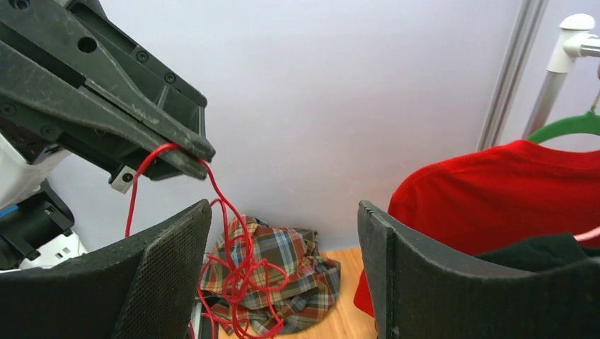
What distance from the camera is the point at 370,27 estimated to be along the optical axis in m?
0.596

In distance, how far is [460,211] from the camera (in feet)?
1.379

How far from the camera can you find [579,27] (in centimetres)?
34.7

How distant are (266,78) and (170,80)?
0.453 meters

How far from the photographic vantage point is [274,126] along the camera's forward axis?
664 millimetres

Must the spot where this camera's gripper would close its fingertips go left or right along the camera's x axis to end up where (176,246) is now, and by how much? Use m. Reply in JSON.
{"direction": "left", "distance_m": 0.036}

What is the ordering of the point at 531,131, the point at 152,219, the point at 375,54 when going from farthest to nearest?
the point at 152,219 > the point at 375,54 > the point at 531,131

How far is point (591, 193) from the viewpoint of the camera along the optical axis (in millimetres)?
383

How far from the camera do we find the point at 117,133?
12.7cm

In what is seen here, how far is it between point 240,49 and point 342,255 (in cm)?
54.8

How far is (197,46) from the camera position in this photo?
0.569m

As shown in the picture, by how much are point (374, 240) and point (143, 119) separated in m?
0.105

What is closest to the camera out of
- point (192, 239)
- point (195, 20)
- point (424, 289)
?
point (424, 289)

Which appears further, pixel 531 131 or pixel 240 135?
pixel 240 135

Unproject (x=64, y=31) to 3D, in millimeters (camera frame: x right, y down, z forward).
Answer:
(-105, -61, 135)

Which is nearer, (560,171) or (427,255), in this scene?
(427,255)

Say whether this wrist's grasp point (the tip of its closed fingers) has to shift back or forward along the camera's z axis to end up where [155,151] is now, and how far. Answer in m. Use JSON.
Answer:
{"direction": "back", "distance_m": 0.030}

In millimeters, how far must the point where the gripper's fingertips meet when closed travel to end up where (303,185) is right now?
597

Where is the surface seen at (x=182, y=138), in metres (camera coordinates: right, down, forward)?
(-0.045, -0.012, 0.120)

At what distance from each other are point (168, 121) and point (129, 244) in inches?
2.11

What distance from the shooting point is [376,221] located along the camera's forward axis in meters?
0.116

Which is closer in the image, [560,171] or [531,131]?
[560,171]

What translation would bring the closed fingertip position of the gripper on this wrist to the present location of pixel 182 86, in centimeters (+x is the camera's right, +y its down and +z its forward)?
(-6.3, -6.9, 3.4)

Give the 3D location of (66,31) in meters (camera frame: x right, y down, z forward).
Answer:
(-0.104, -0.062, 0.136)

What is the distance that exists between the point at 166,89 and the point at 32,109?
0.206 feet

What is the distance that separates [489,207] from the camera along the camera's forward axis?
411 mm

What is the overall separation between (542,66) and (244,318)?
803mm
